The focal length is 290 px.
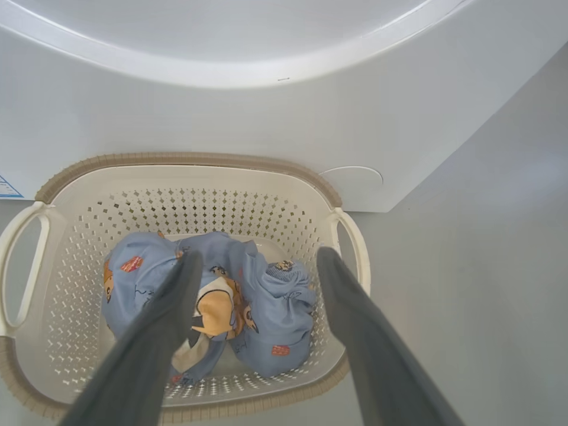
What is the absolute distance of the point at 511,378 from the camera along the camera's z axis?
0.389 m

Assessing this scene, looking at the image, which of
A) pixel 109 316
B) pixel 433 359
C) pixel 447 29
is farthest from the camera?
pixel 433 359

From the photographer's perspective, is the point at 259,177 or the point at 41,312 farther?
the point at 259,177

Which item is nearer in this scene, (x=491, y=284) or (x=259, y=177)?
(x=259, y=177)

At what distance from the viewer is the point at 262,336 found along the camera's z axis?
0.266m

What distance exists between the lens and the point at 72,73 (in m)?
0.197

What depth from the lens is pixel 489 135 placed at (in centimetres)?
63.8

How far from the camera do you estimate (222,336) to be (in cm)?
26.7

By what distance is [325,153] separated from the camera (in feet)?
1.019

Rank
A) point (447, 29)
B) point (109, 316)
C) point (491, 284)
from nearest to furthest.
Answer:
point (447, 29) → point (109, 316) → point (491, 284)

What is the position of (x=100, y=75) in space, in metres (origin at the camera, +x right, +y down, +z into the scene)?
(-0.134, -0.100, 0.201)

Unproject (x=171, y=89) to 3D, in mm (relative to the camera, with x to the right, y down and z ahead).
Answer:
(-87, -96, 219)

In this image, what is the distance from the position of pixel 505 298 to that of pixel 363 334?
49.1 cm

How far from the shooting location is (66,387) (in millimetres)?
208

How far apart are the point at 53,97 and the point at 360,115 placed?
0.830ft

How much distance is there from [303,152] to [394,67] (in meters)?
0.116

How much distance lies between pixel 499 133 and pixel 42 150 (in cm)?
80.8

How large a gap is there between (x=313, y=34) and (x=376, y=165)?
0.172 metres

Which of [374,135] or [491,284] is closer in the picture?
[374,135]

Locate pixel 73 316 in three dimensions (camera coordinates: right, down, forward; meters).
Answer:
(-0.193, 0.096, 0.255)

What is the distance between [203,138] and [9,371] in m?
0.224

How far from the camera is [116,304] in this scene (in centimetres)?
25.7

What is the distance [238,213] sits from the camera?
359 millimetres
